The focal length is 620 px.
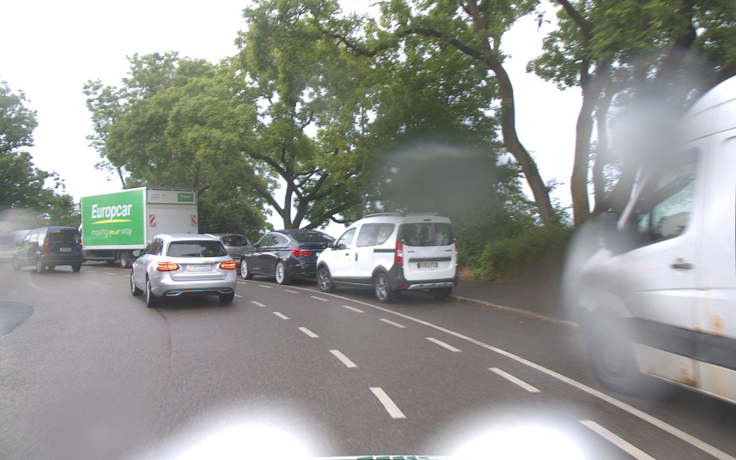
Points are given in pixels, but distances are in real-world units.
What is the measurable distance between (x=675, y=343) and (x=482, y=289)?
9.59 metres

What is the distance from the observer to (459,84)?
18846 millimetres

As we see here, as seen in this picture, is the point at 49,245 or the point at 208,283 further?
the point at 49,245

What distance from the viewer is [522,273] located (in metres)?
14.5

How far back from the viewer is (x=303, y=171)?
32744mm

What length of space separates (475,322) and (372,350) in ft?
9.45

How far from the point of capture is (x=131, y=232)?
27.4 m

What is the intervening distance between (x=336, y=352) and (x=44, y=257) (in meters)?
20.9

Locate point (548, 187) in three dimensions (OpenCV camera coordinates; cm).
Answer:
(442, -94, 1565)

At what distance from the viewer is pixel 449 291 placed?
13.5m

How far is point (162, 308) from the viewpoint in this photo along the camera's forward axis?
12.1m

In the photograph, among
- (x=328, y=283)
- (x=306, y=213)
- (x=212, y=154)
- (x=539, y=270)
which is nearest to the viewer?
(x=539, y=270)

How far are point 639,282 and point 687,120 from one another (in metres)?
1.38

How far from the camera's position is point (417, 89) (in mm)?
19749

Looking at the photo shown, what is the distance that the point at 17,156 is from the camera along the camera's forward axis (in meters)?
47.6

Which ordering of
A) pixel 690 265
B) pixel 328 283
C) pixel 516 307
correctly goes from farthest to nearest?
1. pixel 328 283
2. pixel 516 307
3. pixel 690 265

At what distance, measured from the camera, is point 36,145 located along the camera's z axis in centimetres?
4499

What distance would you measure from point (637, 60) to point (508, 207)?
10256 mm

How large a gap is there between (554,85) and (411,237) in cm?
1273

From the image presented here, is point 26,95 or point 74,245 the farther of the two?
point 26,95

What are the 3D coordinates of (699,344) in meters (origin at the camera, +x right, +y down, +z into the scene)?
(2.44, 0.84, 4.63)

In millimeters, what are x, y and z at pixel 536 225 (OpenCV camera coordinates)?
(4581, -8, 17483)

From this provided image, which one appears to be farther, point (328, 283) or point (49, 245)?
point (49, 245)
